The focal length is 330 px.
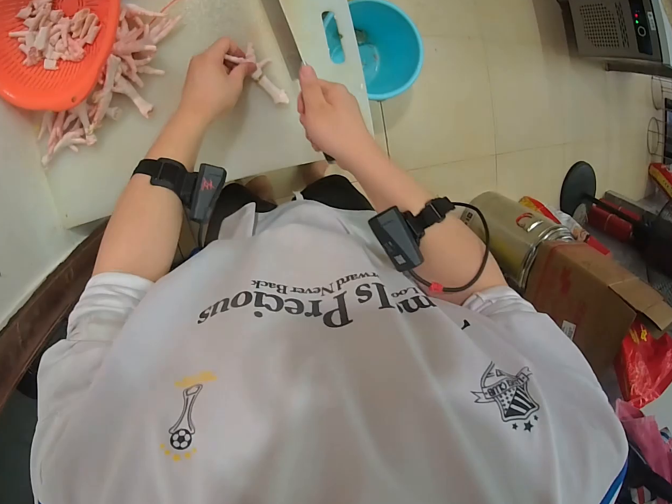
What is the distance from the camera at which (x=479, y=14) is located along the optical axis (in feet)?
3.945

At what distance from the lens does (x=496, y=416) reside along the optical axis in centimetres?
17.1

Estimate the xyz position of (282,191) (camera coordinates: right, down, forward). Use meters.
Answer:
(-0.209, -0.240, 1.268)

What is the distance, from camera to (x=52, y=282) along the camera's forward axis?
1.307ft

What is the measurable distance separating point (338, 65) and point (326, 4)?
11.3 cm

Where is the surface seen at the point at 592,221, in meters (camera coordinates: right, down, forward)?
(1.842, -0.177, 1.796)

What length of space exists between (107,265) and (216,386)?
0.208 metres

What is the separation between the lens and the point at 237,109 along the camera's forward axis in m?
0.456

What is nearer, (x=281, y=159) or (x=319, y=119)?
(x=319, y=119)

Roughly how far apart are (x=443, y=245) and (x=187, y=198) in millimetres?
302

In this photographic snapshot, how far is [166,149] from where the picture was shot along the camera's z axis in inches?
12.96

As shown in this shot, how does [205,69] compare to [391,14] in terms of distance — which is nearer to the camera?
[205,69]

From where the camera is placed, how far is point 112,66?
13.65 inches

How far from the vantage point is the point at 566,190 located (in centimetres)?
182.1

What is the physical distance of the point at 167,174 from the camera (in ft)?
1.061

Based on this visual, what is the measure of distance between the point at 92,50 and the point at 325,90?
37.8 cm

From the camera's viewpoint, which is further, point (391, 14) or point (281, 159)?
point (391, 14)

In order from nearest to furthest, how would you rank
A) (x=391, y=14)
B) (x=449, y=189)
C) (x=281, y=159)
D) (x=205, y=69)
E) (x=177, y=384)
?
(x=177, y=384), (x=205, y=69), (x=281, y=159), (x=391, y=14), (x=449, y=189)

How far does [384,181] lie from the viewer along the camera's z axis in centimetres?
36.8

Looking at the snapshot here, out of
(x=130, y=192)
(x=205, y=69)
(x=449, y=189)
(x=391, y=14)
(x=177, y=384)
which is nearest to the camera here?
(x=177, y=384)

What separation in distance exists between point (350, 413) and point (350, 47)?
509mm

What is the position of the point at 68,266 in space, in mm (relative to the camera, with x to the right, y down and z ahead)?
(-486, 35, 454)

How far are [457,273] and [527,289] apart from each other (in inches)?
40.48
